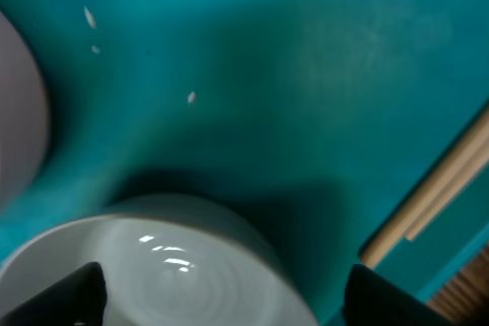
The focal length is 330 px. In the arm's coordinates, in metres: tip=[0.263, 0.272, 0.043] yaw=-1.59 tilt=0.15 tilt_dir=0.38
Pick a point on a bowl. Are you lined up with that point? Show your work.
Bowl: at (188, 274)
Spot straight below the gripper: (229, 226)
Gap right in the picture: about -0.019 m
Gap up in the picture: about -0.031 m
Picture right, in the arm's axes = (cos(yaw), sin(yaw)) = (cos(-1.59), sin(-1.59)) = (-0.019, -1.000)
Picture up, in the arm's axes = (-sin(yaw), cos(yaw)) = (1.000, -0.019)
Move = gap right * picture right + gap up * picture up = -0.019 * (-0.019, -1.000) + (-0.031) * (1.000, -0.019) = (-0.031, 0.020) m
Target = tip + move = (0.263, 0.272) + (-0.031, 0.020) = (0.232, 0.292) m
Distance to move = sqrt((-0.031)^2 + 0.020^2) = 0.037 m
Lined up (within 0.02 m)? 0.037 >= 0.02, so no
